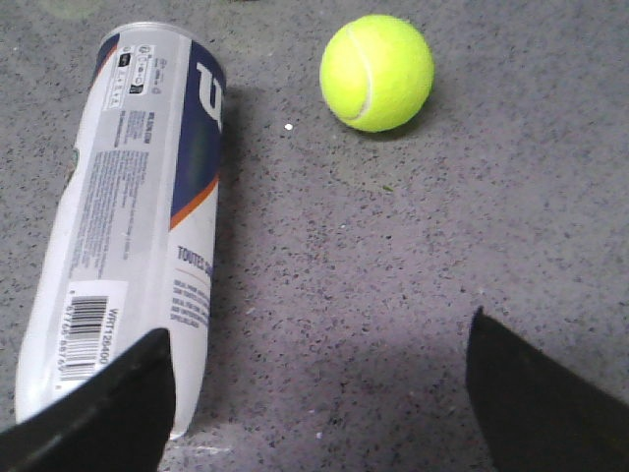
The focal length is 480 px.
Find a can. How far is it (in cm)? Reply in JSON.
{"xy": [128, 269], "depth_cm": 19.7}
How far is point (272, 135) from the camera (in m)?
0.32
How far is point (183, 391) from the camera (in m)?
0.20
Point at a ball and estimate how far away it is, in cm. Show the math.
Location: (376, 73)
Endpoints: (319, 73), (433, 73)
Apparent span = 433 - 319 = 114 px
Physical span ≈ 6.6 cm
Distance = focal length × physical span / apparent span = 480 × 6.6 / 114 = 27.8 cm
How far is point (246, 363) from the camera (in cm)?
24.2
